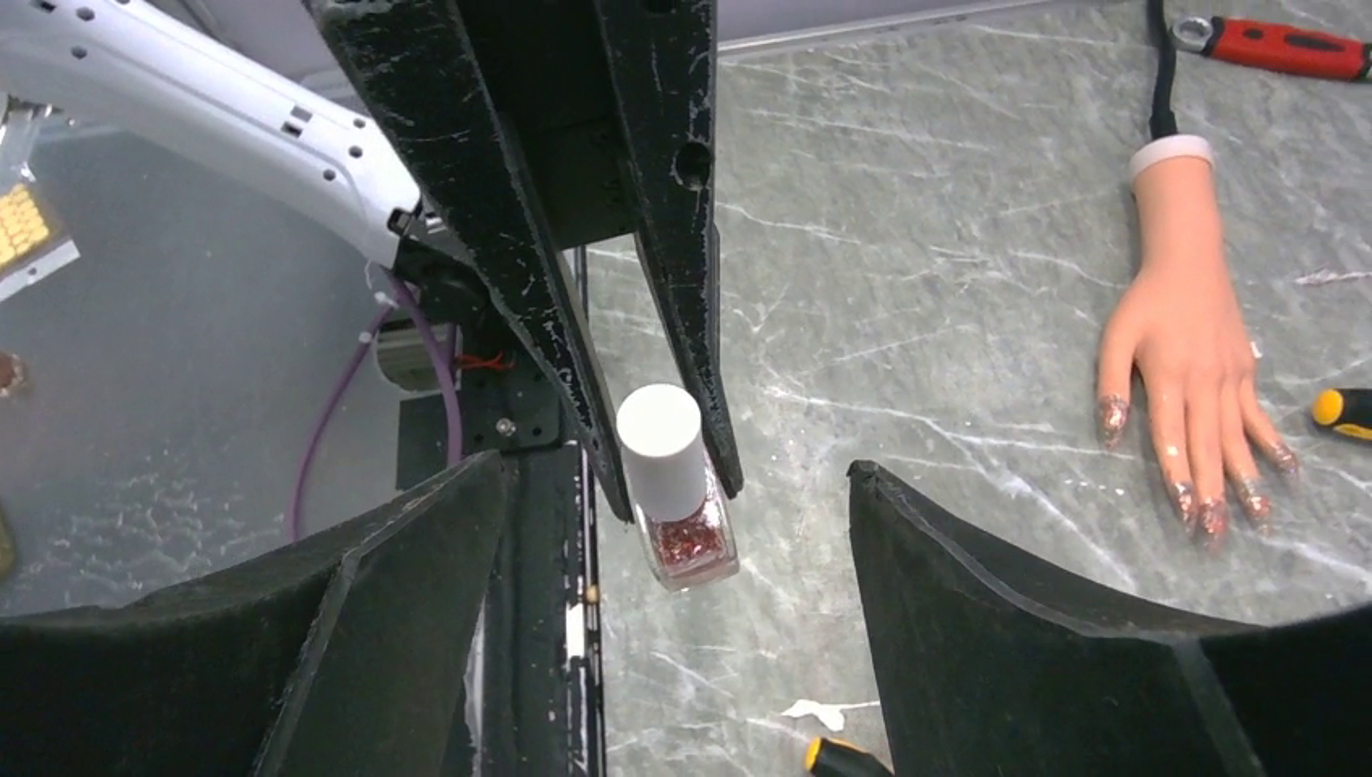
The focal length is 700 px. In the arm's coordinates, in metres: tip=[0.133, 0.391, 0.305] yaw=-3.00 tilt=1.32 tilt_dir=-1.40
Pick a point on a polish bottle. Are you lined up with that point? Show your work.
Polish bottle: at (673, 484)
Spot straight below the gripper: (671, 473)
Offset right in the picture ≈ 0.002 m
Offset up in the picture ≈ -0.006 m
Picture right, in the arm's axes = (cos(yaw), sin(yaw)) = (cos(-3.00), sin(-3.00)) = (-0.990, -0.141)
Picture up, in the arm's axes = (-sin(yaw), cos(yaw)) = (0.141, -0.990)
Move = offset right × picture right + offset up × picture up = 0.002 × (-0.990, -0.141) + (-0.006) × (0.141, -0.990) = (-0.003, 0.006) m
Goal = tip + move = (0.133, 0.391) + (-0.003, 0.006) = (0.130, 0.397) m
Length of the move = √((-0.003)² + 0.006²) = 0.007 m
Lined up (within 0.02 m)? 0.007 < 0.02, so yes
